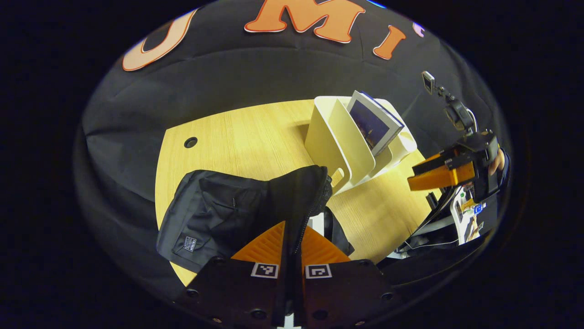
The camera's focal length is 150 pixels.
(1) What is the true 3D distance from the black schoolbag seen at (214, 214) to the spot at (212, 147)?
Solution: Estimated: 27.3 cm.
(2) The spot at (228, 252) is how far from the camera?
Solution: Approximately 24.8 cm.
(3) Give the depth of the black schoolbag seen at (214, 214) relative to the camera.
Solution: Estimated at 29.2 cm.
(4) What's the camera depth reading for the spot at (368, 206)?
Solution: That's 40.0 cm.
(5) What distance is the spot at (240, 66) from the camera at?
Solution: I'd say 34.9 cm.
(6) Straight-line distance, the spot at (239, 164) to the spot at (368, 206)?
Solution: ~43.0 cm
